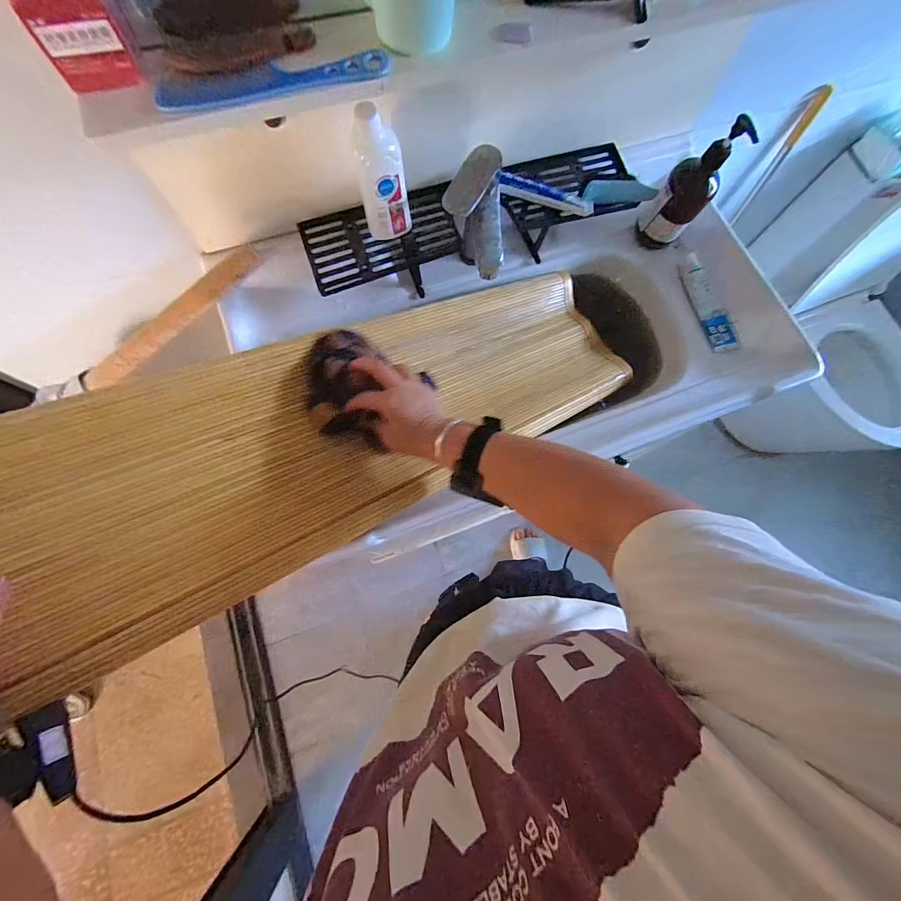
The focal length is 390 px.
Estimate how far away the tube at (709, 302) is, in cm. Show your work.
Endpoints: (686, 254), (730, 350)
Real size ≈ 17.4 cm
Size in the image = √((730 - 686)² + (350 - 254)²) = 106 px
Distance = focal length · real size / size in the image = 390 · 17.4 / 106 = 64.0 cm
